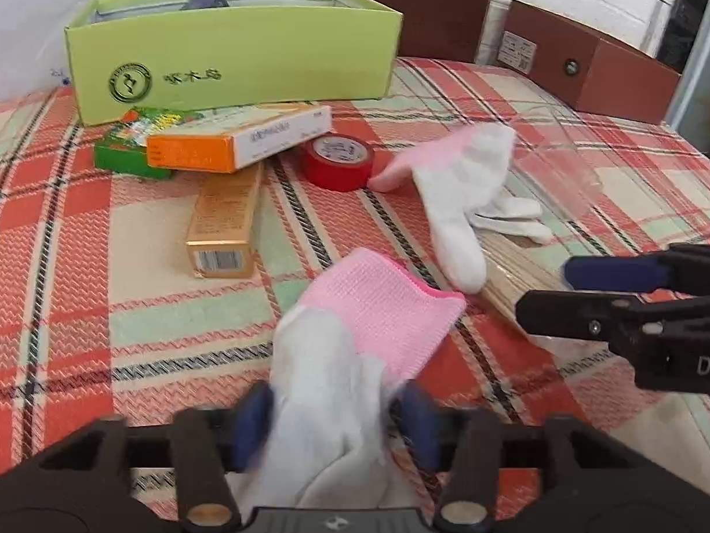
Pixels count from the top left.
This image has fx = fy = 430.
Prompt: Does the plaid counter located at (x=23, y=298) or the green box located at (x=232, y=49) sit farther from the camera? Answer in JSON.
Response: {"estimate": "green box"}

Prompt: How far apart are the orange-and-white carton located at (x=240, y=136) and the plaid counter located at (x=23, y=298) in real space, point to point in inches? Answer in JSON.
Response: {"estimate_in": 5.7}

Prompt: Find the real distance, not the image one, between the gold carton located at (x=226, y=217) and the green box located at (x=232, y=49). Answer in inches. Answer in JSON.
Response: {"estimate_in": 7.1}

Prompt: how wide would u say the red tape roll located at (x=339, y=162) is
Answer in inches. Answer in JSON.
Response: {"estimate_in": 1.8}

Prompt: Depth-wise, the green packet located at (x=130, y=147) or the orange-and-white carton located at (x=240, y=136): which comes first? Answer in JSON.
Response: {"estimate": "orange-and-white carton"}

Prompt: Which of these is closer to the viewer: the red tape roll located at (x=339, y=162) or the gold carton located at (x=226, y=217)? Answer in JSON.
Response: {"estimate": "gold carton"}

